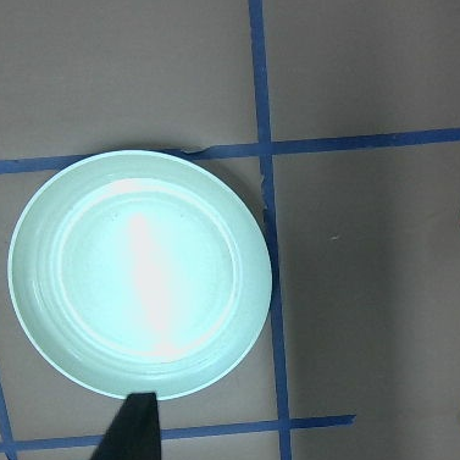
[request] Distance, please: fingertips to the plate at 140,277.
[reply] 12.6 inches
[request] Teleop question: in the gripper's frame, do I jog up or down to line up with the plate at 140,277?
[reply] down
